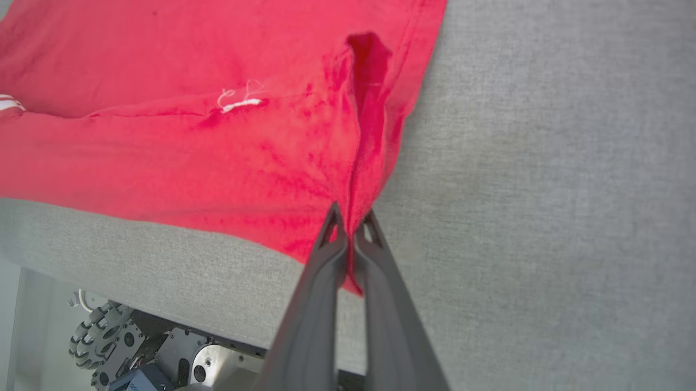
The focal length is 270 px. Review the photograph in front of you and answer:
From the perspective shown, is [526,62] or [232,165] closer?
[526,62]

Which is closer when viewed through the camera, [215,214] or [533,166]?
[533,166]

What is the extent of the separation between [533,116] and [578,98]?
0.98 inches

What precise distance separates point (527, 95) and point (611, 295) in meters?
0.118

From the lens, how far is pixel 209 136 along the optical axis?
0.177 m

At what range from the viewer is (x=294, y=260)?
0.174m

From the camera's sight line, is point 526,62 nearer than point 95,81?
Yes

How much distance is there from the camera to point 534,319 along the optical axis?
0.146 meters

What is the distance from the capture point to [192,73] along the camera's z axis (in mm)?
189

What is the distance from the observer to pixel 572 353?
14.2 centimetres

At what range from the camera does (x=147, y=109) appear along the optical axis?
187mm

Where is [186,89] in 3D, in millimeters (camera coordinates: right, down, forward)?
(-116, -75, 189)

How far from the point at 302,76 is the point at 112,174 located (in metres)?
0.162

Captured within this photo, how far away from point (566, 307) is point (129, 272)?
312mm

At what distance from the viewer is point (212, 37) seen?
186 millimetres

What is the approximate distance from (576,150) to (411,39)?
109 millimetres

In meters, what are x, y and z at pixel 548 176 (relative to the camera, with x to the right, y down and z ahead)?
(0.109, -0.009, 0.141)

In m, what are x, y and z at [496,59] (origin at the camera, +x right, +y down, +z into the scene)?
(0.083, -0.075, 0.147)

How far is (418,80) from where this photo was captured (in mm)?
153

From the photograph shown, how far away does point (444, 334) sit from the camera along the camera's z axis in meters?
0.157
